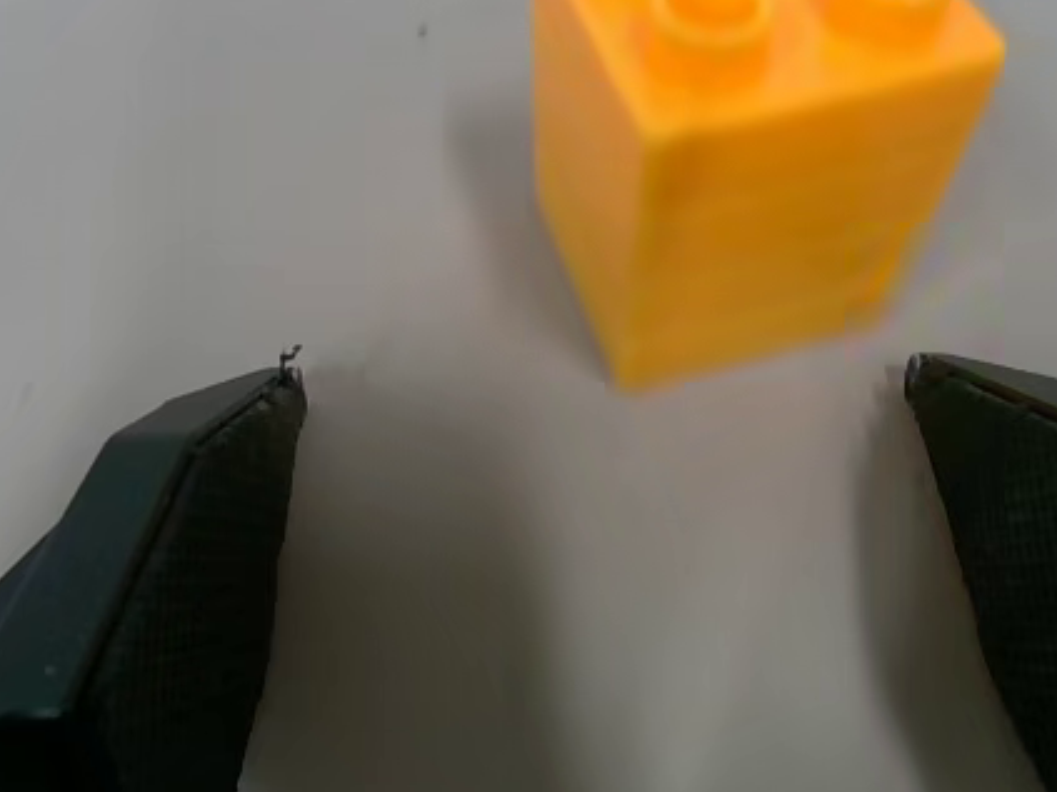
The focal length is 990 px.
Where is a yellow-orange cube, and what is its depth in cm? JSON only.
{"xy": [760, 96], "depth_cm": 7.5}
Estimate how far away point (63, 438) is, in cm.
9.9
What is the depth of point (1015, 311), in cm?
10.5
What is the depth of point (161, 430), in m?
0.075
